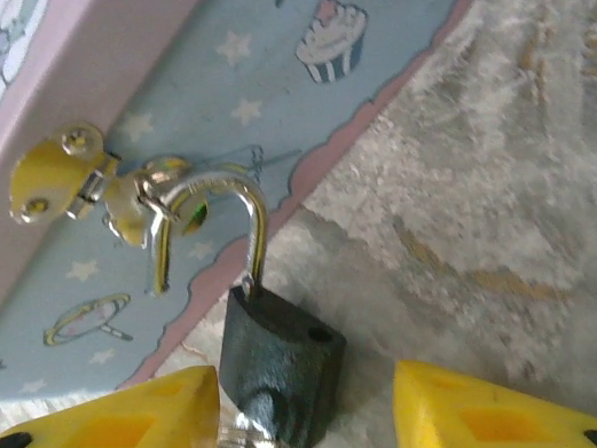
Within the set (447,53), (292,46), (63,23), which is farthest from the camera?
(447,53)

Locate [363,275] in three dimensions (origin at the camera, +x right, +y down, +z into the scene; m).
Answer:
(0.016, 0.013, 0.111)

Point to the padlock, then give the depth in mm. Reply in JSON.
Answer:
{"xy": [279, 366], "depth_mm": 102}

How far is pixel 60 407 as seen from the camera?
182 millimetres

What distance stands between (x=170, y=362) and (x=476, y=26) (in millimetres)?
132

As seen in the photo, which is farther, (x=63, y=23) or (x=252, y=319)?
(x=252, y=319)

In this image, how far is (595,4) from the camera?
90mm

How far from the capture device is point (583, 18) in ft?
0.299

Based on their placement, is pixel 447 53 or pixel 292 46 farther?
pixel 447 53

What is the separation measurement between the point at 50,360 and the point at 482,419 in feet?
0.340

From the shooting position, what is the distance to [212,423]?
8.9cm

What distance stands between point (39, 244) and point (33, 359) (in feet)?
0.135

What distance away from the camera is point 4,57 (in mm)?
79

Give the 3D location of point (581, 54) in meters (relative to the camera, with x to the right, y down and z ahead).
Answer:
(0.058, -0.035, 0.090)

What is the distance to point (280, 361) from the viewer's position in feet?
0.333

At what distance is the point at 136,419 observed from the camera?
7.2cm

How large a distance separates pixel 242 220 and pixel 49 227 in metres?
0.046

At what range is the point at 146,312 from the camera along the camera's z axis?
124 millimetres
